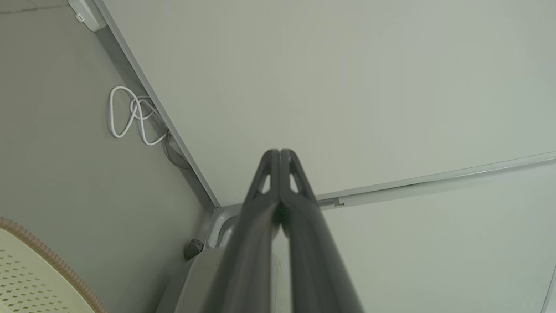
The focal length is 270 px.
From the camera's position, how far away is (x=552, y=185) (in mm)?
793

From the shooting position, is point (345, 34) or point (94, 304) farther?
point (345, 34)

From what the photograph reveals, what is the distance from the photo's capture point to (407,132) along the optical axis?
0.75 meters

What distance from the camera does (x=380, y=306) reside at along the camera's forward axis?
125.4 cm

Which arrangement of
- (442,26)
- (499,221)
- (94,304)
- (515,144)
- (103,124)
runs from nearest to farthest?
(94,304) < (442,26) < (103,124) < (515,144) < (499,221)

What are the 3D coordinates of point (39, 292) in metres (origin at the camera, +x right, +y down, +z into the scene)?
(-0.338, 0.194, 0.389)

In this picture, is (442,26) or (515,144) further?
(515,144)

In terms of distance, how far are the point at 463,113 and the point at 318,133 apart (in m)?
0.39

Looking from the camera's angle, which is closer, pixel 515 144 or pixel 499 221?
pixel 515 144

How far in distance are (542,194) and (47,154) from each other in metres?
1.33

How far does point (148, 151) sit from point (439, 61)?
821 mm

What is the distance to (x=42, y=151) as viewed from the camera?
0.52 metres

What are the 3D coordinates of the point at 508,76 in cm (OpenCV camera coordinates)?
(57.9, -19.9, 63.1)

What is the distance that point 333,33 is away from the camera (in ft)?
2.02

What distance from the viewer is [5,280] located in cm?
37.6

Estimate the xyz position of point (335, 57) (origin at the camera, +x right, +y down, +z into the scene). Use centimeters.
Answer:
(14.2, -24.4, 64.9)

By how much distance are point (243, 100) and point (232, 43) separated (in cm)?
15.3

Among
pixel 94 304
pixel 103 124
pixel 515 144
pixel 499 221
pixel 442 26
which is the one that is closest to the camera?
pixel 94 304

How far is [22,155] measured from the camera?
48.2 cm

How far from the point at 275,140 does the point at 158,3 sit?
1.502 feet

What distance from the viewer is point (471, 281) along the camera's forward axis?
1.09 metres

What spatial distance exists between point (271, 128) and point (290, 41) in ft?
0.81

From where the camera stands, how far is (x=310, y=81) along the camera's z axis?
69.0 cm
